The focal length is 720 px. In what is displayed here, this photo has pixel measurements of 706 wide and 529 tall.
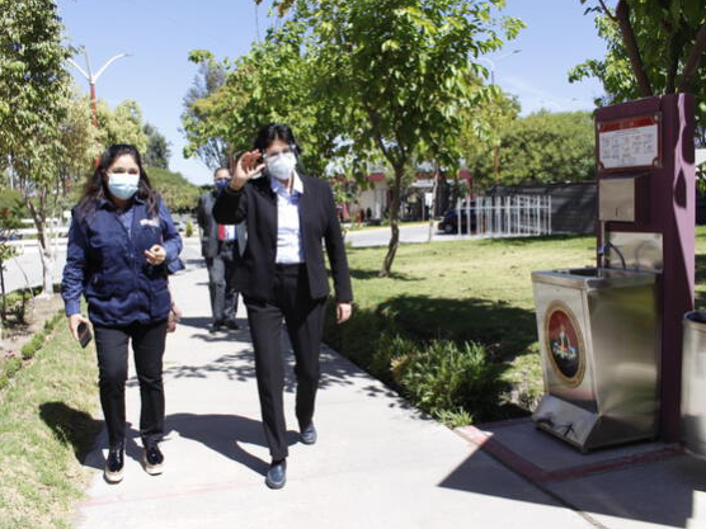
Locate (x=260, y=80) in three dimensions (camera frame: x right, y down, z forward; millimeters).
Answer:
(-1774, -3547, 13908)

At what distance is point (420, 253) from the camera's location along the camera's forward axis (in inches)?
779

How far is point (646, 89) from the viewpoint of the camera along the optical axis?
16.5 ft

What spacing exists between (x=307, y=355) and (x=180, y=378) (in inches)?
106

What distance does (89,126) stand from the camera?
1414 centimetres

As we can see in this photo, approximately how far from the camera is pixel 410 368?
227 inches

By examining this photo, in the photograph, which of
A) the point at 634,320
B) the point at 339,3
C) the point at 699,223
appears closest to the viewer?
the point at 634,320

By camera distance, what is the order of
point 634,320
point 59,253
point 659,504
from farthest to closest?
point 59,253 > point 634,320 > point 659,504

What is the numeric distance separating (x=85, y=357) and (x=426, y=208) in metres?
58.6

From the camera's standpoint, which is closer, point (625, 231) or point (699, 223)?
point (625, 231)

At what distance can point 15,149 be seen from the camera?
8.24m

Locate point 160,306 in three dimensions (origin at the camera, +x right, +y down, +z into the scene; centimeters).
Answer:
(-115, 25, 430)

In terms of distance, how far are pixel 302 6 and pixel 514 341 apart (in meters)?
6.49

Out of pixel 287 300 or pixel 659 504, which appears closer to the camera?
pixel 659 504

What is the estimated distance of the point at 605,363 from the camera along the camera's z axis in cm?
419

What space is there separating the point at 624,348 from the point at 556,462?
0.77 metres

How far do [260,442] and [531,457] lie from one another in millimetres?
1805

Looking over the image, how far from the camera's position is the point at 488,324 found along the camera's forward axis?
25.2ft

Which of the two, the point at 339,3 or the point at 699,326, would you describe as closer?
the point at 699,326

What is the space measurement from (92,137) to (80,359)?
8.19m

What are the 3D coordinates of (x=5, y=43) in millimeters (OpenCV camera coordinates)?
(-3888, -2474, 8068)

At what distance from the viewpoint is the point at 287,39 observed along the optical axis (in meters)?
14.4

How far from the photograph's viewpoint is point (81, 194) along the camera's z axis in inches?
168
